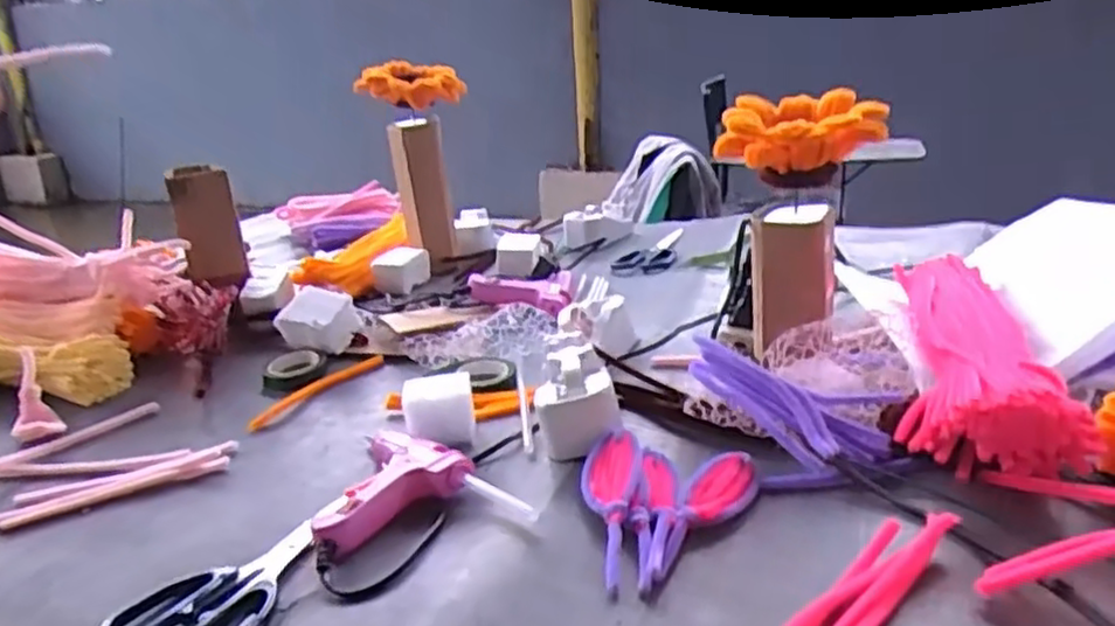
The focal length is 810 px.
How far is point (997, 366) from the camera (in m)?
0.55
